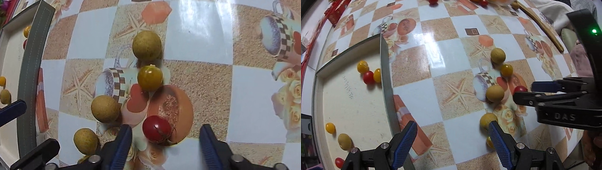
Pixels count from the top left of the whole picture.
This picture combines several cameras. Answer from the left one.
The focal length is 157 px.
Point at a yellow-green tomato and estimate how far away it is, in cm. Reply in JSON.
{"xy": [150, 78], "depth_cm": 12.4}
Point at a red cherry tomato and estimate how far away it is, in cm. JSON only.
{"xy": [156, 128], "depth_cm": 11.8}
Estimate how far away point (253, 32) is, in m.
0.125
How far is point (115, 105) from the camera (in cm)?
13.0
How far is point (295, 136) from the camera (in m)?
0.106
